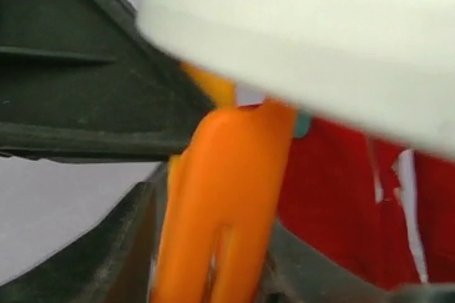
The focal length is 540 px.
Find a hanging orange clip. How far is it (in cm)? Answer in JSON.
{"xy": [215, 262], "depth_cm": 9.5}
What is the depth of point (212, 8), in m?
0.087
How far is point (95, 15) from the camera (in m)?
0.150
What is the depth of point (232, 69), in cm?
8.4
